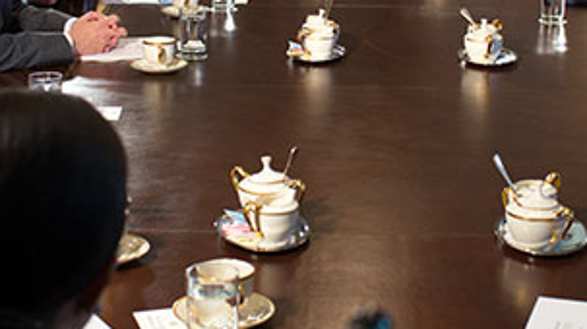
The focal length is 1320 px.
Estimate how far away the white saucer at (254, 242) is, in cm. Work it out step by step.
Edge pixels: (216, 231), (309, 238)
Actual size ≈ 14.4 cm
Apparent size = √((309 - 216)² + (238 - 231)²) = 93 px
Distance from the camera = focal length · actual size / apparent size = 1320 · 14.4 / 93 = 204.4 cm
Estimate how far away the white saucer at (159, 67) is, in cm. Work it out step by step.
Edge pixels: (129, 67), (187, 65)
Actual size ≈ 13.6 cm
Apparent size = √((187 - 129)² + (67 - 65)²) = 58 px
Distance from the camera = focal length · actual size / apparent size = 1320 · 13.6 / 58 = 309.5 cm
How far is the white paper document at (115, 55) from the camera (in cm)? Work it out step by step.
Edge pixels: (80, 58), (142, 52)
Actual size ≈ 15.3 cm
Apparent size = √((142 - 80)² + (58 - 52)²) = 62 px
Distance from the camera = focal length · actual size / apparent size = 1320 · 15.3 / 62 = 325.7 cm
